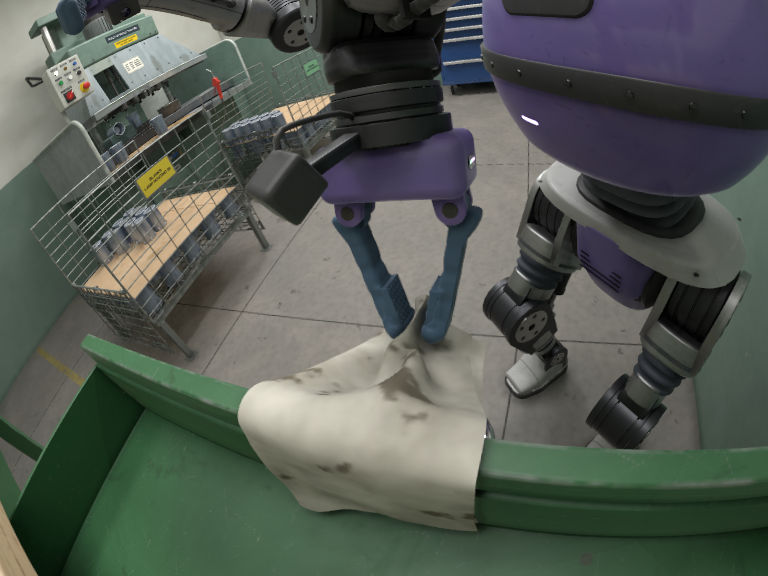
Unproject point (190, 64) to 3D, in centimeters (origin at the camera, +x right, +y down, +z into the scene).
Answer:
(-140.2, -161.9, 213.1)

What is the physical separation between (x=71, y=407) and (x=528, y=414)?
104.2 cm

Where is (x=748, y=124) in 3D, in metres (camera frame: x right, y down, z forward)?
(0.308, -0.138, 0.187)

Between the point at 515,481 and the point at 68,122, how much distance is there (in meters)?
2.40

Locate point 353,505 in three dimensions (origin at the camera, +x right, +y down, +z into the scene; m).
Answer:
(-0.021, 0.147, 0.224)

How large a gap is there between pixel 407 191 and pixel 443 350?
4.62 inches

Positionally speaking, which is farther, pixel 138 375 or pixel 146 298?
pixel 146 298

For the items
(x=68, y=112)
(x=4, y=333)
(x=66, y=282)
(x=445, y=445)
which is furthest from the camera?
(x=66, y=282)

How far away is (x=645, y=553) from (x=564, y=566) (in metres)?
0.06

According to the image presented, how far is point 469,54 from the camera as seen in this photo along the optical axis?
2712mm

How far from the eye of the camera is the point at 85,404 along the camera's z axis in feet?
0.94

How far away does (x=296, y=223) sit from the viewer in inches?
5.98

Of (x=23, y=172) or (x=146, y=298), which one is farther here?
(x=23, y=172)

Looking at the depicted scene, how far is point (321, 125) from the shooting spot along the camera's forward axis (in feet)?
7.91

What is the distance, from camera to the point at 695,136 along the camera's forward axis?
225 millimetres

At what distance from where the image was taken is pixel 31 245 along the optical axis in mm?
2041

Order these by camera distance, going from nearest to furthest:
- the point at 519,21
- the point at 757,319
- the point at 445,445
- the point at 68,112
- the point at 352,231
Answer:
the point at 445,445 → the point at 352,231 → the point at 519,21 → the point at 757,319 → the point at 68,112

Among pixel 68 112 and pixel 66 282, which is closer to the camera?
pixel 68 112

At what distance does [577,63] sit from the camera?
0.852 ft

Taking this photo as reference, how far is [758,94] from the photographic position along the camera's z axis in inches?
6.67

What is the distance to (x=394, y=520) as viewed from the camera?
0.23 metres

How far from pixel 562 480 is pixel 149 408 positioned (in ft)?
1.31

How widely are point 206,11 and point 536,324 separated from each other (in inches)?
32.88
